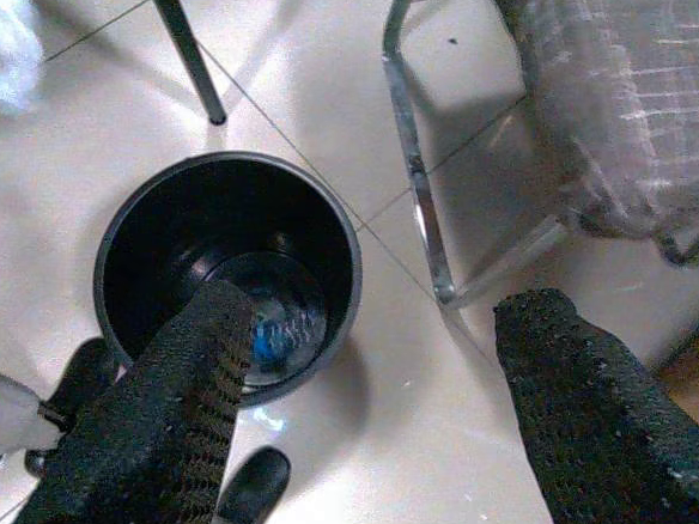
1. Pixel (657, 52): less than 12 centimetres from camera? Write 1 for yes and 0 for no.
0
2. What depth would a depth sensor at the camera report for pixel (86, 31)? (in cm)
77.3
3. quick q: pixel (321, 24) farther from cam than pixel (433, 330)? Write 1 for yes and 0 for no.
1
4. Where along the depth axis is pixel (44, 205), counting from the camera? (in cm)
68.8
